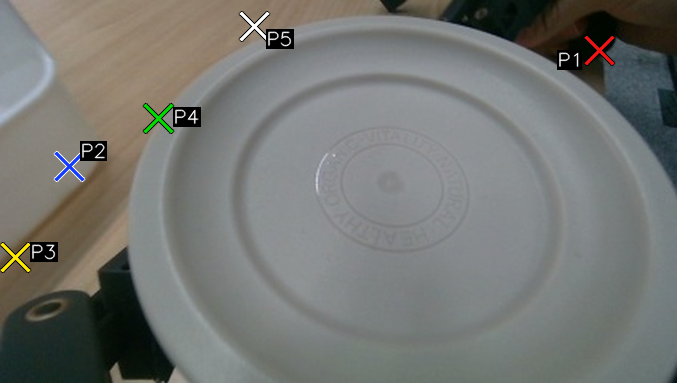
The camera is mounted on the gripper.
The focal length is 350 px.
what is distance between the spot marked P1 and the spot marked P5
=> It comes to 223 mm.
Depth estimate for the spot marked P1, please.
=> The camera is 205 mm from the spot marked P1.
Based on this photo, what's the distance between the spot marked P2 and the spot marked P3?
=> 43 mm
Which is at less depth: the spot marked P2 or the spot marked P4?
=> It looks like the spot marked P2 is nearer.
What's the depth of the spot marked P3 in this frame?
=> 144 mm or so.
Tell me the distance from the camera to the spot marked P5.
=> It's 248 mm away.
